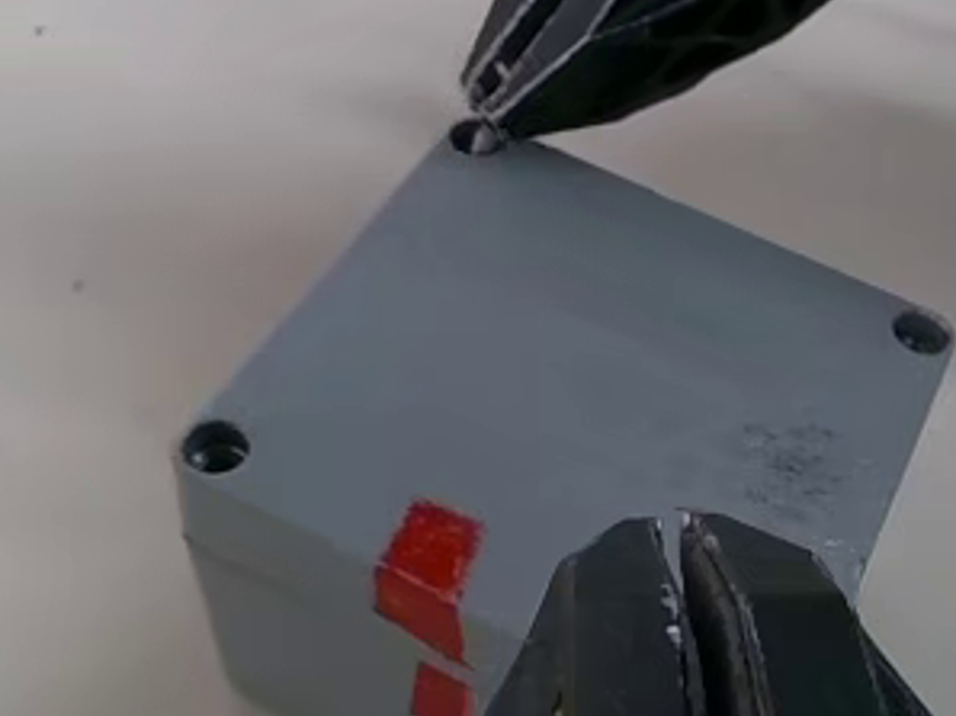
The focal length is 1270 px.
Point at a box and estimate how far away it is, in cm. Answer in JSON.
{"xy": [312, 621], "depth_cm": 15.2}
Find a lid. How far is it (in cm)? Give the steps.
Location: (572, 348)
Endpoints: (292, 312), (863, 559)
Size in pixels = √((863 - 292)² + (559 - 312)²) = 622 px
Actual size ≈ 7.4 cm
Depth = focal length · actual size / size in pixels = 1270 · 7.4 / 622 = 15.1 cm
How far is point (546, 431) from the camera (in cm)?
14.9
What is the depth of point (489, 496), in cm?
14.3
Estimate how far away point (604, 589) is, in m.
0.08
